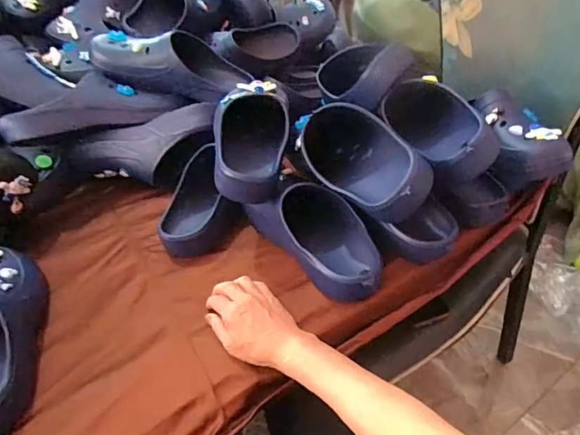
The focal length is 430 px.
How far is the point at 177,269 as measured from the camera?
1.979ft

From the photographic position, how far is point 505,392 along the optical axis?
97.1 centimetres

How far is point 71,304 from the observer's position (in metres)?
0.599

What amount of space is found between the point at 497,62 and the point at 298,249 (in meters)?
0.498

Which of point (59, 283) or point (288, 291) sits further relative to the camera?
point (59, 283)

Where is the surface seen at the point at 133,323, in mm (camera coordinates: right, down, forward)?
(-187, 132, 540)

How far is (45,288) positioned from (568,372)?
1132mm

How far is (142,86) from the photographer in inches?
32.63

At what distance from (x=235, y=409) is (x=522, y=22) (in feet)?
2.289

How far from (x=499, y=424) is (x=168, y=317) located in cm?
85.1

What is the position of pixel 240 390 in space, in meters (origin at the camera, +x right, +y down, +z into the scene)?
(-0.052, 0.188, 0.459)

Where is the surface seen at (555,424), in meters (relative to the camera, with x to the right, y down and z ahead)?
(0.615, 0.480, 0.880)

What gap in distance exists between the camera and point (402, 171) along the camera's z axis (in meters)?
0.476

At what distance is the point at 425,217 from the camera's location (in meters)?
0.581

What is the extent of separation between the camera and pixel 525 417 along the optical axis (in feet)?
3.015

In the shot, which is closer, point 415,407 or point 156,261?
point 415,407

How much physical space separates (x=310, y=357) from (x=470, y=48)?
25.56 inches

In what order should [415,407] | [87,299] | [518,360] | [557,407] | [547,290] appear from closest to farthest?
[415,407]
[87,299]
[557,407]
[518,360]
[547,290]

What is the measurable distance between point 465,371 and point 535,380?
175 mm

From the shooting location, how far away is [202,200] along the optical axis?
702 millimetres

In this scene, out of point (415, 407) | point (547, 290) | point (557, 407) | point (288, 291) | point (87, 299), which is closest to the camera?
point (415, 407)

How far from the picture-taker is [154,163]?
759mm

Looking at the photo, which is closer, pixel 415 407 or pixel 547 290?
pixel 415 407
